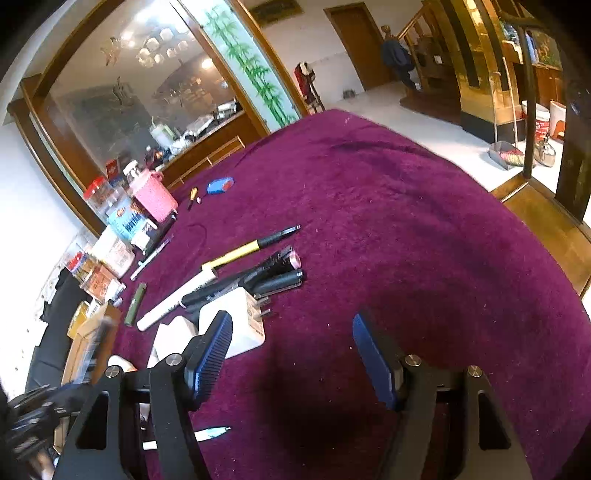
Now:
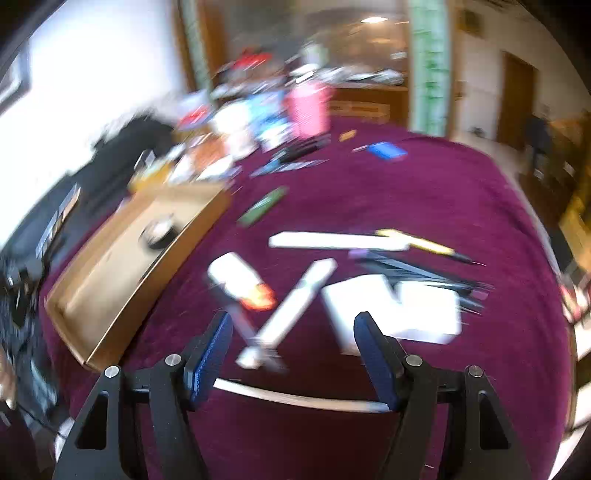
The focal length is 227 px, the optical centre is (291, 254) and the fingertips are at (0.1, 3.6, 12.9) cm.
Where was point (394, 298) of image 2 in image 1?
[193, 329]
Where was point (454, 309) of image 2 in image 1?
[247, 305]
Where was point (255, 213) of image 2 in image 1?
[131, 312]
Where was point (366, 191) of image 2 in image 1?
[201, 237]
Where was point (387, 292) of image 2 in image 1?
[187, 328]
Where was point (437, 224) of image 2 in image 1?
[260, 220]
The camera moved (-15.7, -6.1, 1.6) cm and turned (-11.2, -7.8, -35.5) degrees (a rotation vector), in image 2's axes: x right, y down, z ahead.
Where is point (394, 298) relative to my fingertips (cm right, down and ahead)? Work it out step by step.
In image 1: (193, 329)
Lens distortion: too large to triangulate
Depth by eye ≈ 17.6 cm
Right of the camera ≈ 8.7 cm
Down from the camera ≈ 3.8 cm
From the fingertips = (right, down, depth) − fingertips = (8.7, 3.8, 17.6) − (0.1, 3.6, 12.9) = (8.6, 0.2, 4.7) cm
If I closed now, would that point be between the fingertips? no
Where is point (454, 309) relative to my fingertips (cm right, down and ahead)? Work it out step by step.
In image 1: (247, 305)
Lens distortion: too large to triangulate
Depth by eye ≈ 15.7 cm
Right of the camera ≈ 14.3 cm
Down from the camera ≈ 4.8 cm
From the fingertips = (right, down, depth) − fingertips = (14.3, 4.8, 15.7) − (0.1, 3.6, 12.9) = (14.2, 1.2, 2.8) cm
If I closed now, would that point be between the fingertips? no
